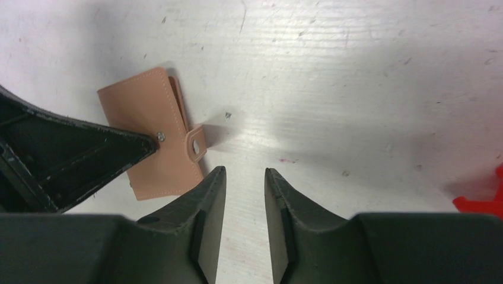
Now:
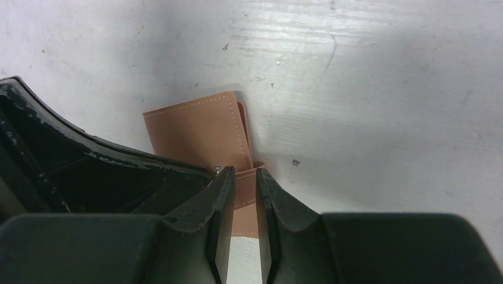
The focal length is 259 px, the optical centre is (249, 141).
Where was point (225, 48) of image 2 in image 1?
[163, 21]
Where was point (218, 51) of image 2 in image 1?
[158, 24]
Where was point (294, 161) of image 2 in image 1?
[226, 113]
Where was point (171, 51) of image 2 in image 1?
[122, 28]
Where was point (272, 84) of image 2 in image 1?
[202, 48]
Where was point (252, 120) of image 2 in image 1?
[191, 82]
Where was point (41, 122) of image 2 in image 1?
moved
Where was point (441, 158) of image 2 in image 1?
[337, 97]
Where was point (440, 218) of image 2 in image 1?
on the gripper
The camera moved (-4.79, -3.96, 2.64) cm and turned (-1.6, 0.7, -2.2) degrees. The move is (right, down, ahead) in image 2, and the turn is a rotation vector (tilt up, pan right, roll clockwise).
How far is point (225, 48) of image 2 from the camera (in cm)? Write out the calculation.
Same point in image 1: (163, 21)
Lens distortion: small
Corrected for the turn = (163, 21) rotated by (1.6, -0.7, 2.2) degrees = (163, 8)
Disparity in x = 163 - 225 = -62 px
Pixels from centre = 163 - 249 = -86 px
Depth = (focal length · move right - pixels from centre · move ahead) / disparity = (259 · (-4.79) - (-86) · 2.64) / (-62) = (-1240.61 - (-227.04)) / (-62) = -1013.57 / (-62) = 16.3 cm
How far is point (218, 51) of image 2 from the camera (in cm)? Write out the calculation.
Same point in image 1: (158, 24)
Lens distortion: small
Corrected for the turn = (158, 24) rotated by (1.6, -0.7, 2.2) degrees = (158, 11)
Disparity in x = 158 - 218 = -60 px
Pixels from centre = 158 - 249 = -91 px
Depth = (focal length · move right - pixels from centre · move ahead) / disparity = (259 · (-4.79) - (-91) · 2.64) / (-60) = (-1240.61 - (-240.24)) / (-60) = -1000.37 / (-60) = 16.7 cm
